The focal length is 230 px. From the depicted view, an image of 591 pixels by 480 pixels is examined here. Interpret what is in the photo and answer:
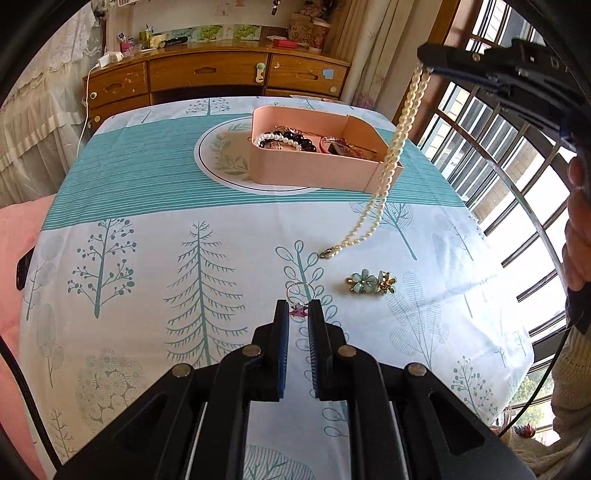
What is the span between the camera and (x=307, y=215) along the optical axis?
0.228 metres

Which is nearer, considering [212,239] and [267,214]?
[212,239]

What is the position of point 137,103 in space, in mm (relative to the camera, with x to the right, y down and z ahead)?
(-666, -626, 643)

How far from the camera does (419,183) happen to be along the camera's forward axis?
319 mm

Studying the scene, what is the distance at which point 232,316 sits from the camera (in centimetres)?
15.9

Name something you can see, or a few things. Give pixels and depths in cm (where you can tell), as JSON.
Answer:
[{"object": "white pearl necklace", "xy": [393, 151]}, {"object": "wooden dresser", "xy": [207, 77], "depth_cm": 65.9}, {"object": "pink stone", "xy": [300, 295], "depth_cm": 17.9}, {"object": "barred window", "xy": [509, 177]}, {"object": "flower brooch", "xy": [371, 282], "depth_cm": 18.3}, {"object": "pink jewelry box", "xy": [314, 166], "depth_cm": 22.9}]

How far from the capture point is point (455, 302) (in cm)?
20.3

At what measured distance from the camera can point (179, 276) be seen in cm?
16.7

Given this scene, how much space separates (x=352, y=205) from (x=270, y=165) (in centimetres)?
10.2

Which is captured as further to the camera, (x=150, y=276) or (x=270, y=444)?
(x=150, y=276)

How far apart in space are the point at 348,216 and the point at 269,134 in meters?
0.150

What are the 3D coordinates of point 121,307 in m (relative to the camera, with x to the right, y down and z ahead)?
(-0.139, 0.046, 0.141)

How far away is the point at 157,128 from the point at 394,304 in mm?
415

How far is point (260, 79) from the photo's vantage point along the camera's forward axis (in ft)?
2.359

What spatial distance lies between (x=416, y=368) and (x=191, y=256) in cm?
17.8

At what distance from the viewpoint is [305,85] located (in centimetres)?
77.1

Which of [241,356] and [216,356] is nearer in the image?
[241,356]

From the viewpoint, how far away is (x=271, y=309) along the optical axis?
0.169 m
